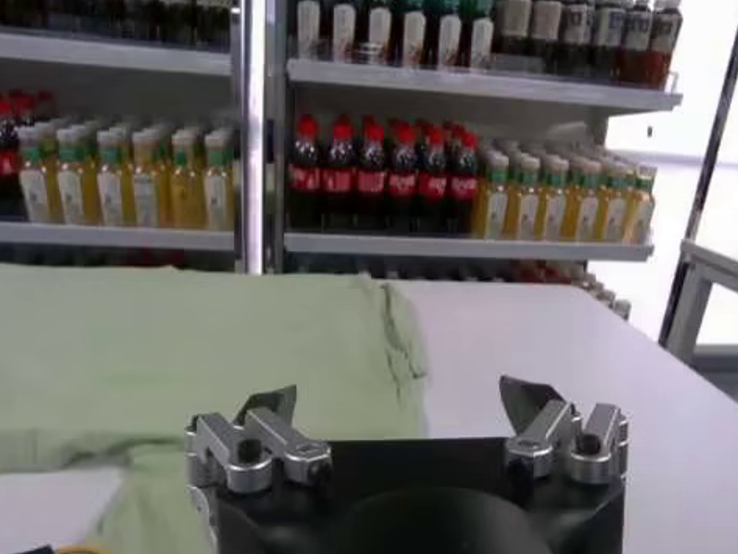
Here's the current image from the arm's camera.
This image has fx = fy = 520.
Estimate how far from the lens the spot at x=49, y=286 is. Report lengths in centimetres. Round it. 48 centimetres
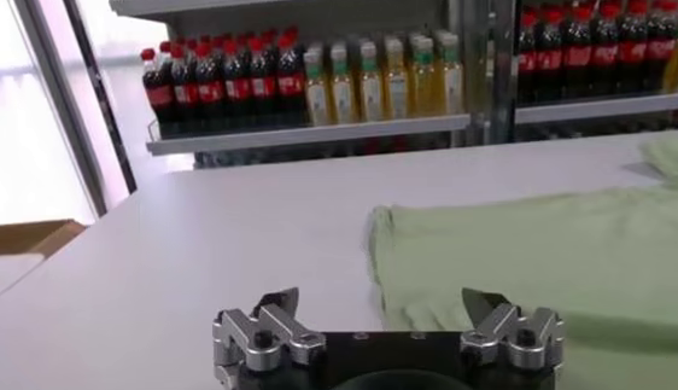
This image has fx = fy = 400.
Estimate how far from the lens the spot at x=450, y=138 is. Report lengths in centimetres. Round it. 130 centimetres
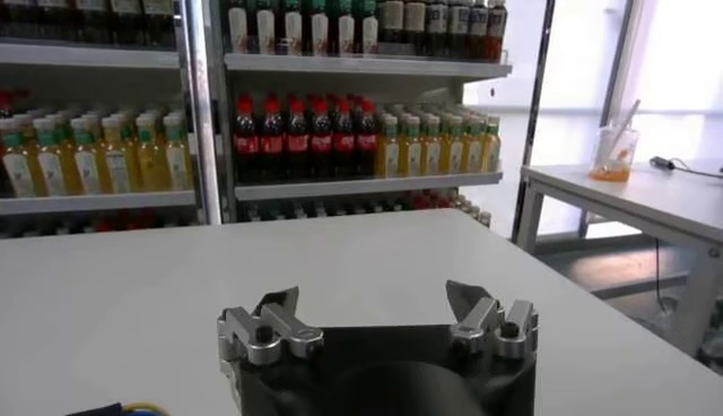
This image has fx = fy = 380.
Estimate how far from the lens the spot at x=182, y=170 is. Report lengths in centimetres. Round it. 102 centimetres
